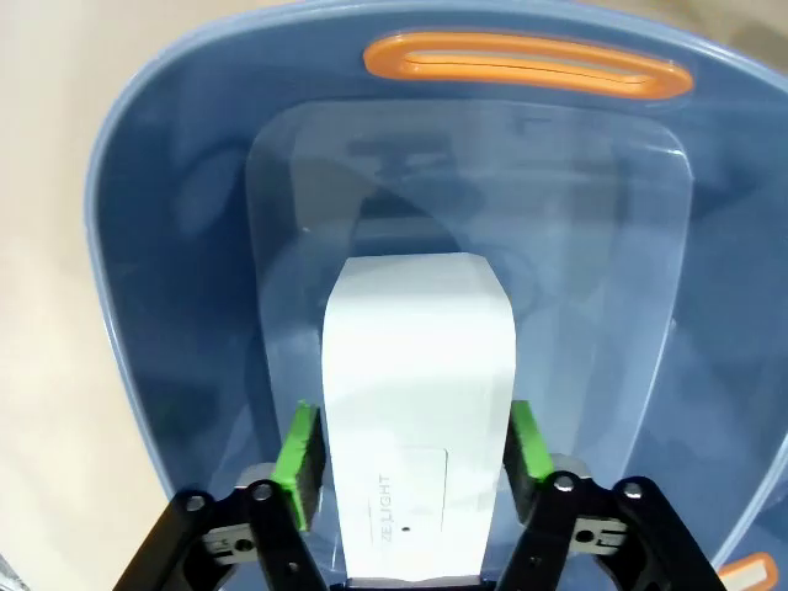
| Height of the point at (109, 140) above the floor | 0.09 metres. |
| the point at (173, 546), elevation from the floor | 0.12 metres. |
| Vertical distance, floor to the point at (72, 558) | 0.00 metres. |
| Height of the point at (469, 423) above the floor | 0.08 metres. |
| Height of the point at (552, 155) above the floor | 0.00 metres. |
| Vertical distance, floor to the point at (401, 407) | 0.08 metres. |
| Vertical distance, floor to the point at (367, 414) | 0.08 metres. |
